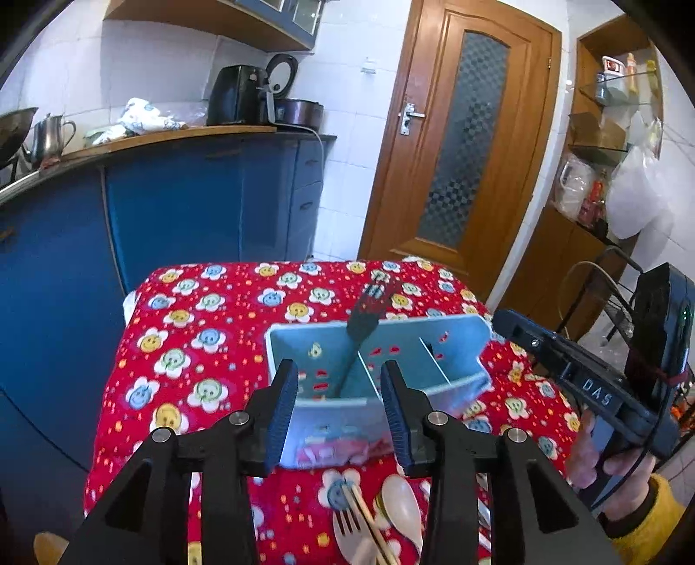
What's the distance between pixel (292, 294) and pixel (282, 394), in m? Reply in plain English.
About 0.302 m.
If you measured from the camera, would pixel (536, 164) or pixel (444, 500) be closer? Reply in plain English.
pixel (444, 500)
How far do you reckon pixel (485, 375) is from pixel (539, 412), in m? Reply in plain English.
~0.203 m
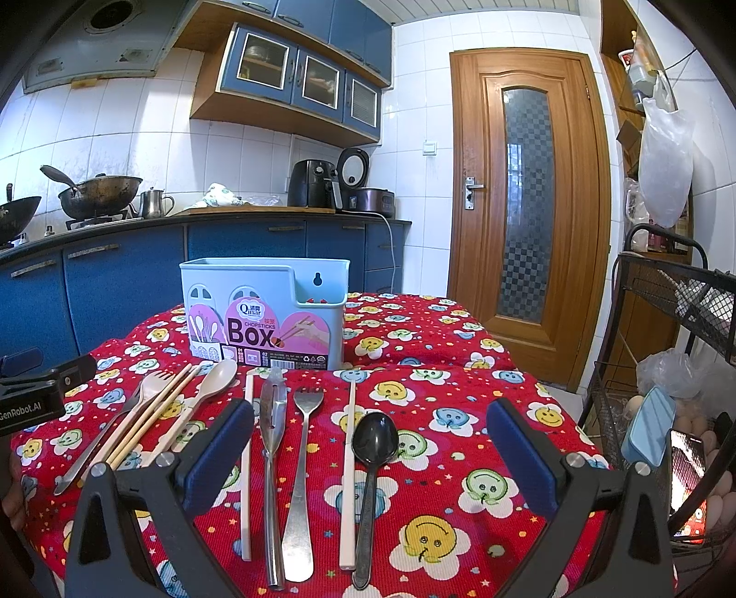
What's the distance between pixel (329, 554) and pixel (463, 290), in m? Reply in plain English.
About 1.503 m.
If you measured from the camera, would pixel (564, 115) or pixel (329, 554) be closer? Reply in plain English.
pixel (329, 554)
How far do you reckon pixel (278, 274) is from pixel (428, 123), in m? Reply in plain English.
~1.626 m
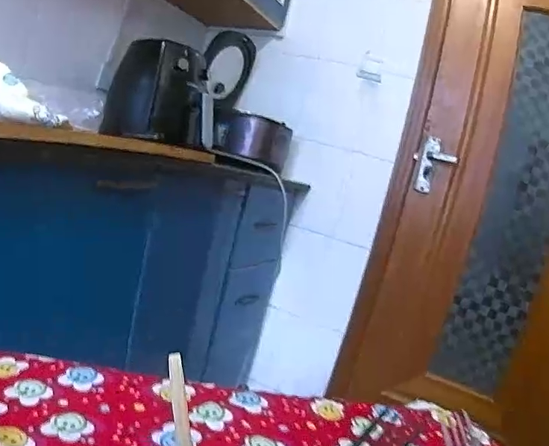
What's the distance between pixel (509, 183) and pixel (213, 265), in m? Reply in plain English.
About 0.936 m.
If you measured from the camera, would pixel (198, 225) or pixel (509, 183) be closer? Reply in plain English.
pixel (198, 225)
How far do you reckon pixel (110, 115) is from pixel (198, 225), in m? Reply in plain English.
~0.405 m
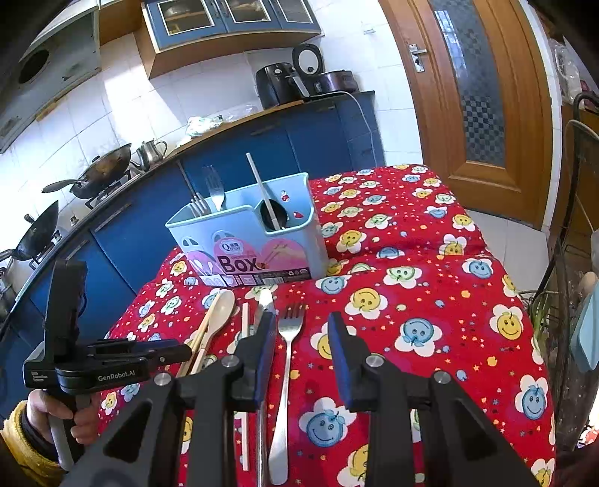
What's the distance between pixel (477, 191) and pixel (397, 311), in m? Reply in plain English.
About 1.358 m.
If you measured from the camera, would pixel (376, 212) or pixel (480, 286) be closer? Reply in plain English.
pixel (480, 286)
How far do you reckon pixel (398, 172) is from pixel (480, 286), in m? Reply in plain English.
~0.338 m
